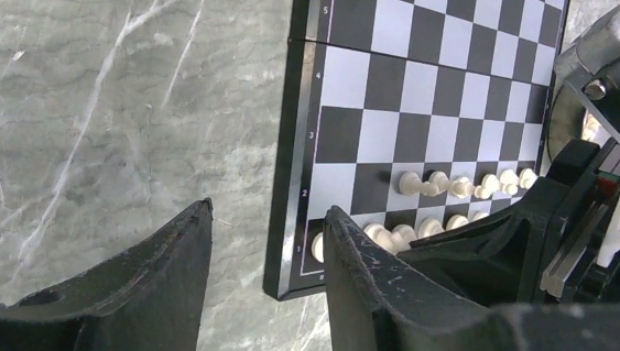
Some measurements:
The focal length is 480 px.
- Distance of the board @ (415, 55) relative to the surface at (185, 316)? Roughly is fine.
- The distance is about 23 cm.
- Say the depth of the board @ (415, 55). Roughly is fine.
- 29 cm, roughly.
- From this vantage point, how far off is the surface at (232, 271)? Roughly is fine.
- Estimated at 26 cm.
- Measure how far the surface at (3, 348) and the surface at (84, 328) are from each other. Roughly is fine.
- The distance is about 1 cm.
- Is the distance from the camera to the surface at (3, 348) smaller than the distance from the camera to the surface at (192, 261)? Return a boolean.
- true
